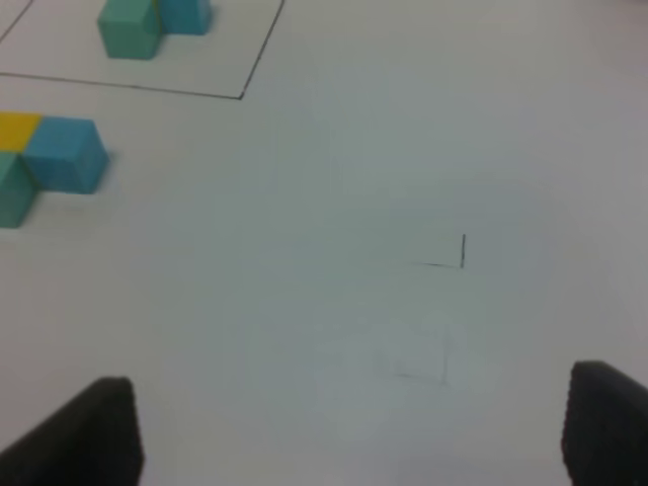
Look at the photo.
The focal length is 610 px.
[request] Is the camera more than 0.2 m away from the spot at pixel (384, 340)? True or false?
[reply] True
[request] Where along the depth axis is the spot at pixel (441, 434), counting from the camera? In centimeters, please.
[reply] It's roughly 36 cm from the lens.
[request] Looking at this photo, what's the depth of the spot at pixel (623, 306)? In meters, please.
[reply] Roughly 0.42 m.
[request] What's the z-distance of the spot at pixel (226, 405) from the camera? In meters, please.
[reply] Roughly 0.37 m from the viewpoint.
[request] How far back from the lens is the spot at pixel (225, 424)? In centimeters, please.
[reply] Depth: 37 cm.
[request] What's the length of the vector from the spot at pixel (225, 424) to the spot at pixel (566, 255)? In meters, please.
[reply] 0.26 m or so.
